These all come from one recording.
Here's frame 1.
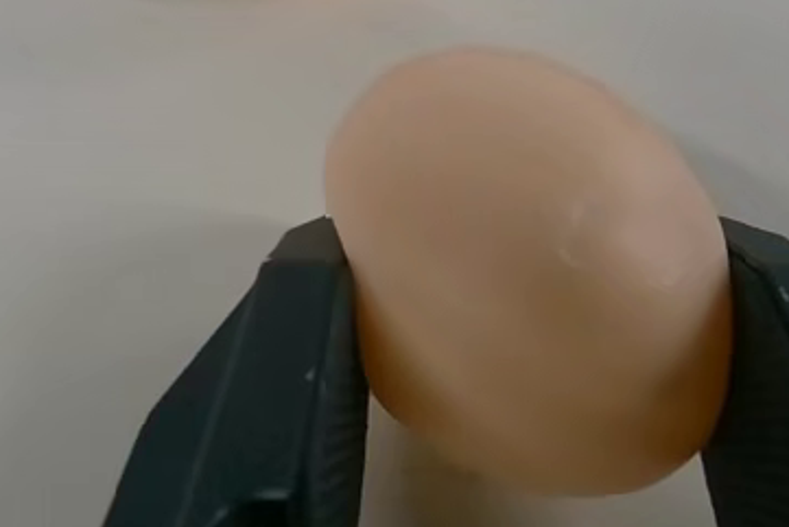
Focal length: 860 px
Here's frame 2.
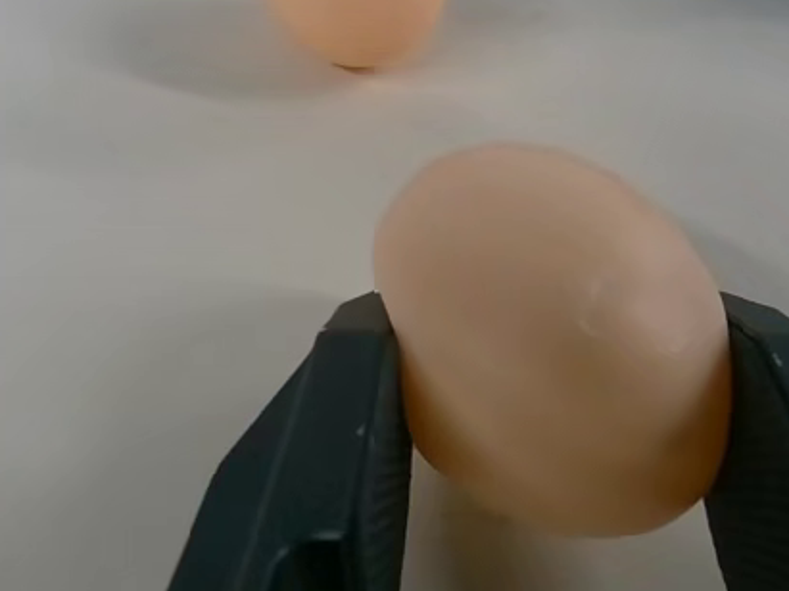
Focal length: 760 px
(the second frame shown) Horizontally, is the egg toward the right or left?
right

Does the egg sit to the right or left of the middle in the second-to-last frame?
right

